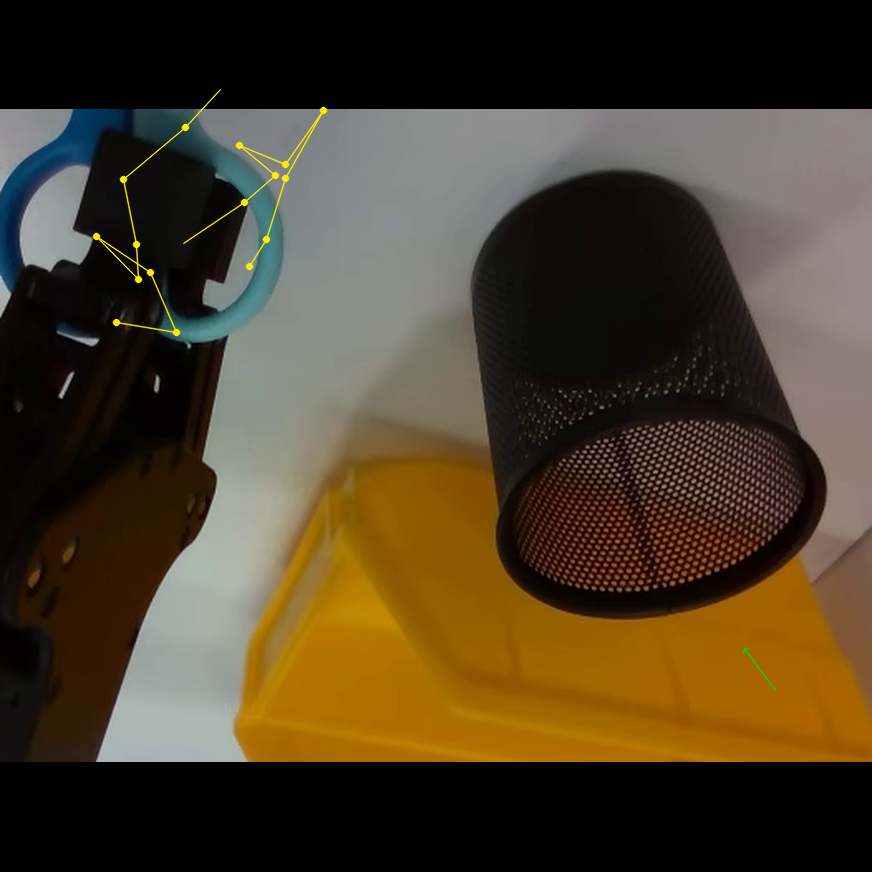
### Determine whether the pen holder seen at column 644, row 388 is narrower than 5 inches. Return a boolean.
true

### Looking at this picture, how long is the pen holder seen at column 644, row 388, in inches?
5.1 inches

